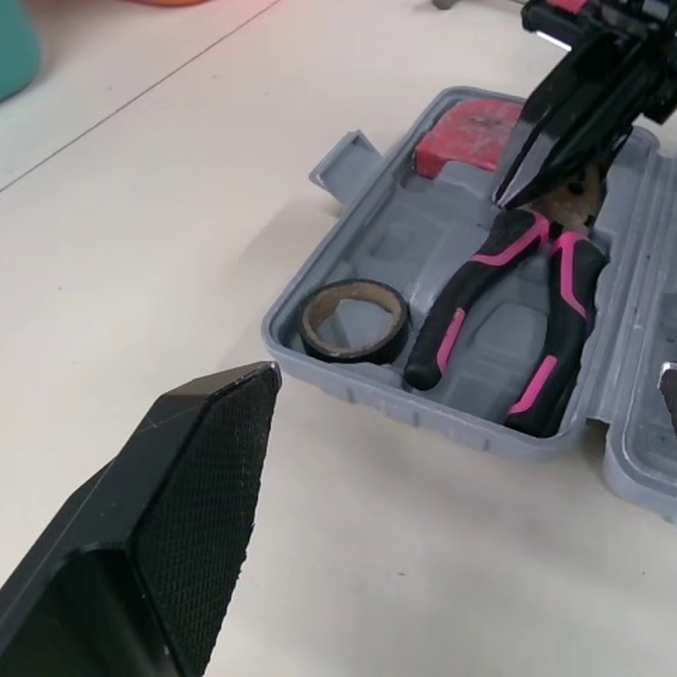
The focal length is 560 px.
How far from the camera would you say the black tape roll is?
1) 220 mm
2) 120 mm
=> 1
How much jaw opening does the black tape roll require?
1) 41 mm
2) 79 mm
=> 1
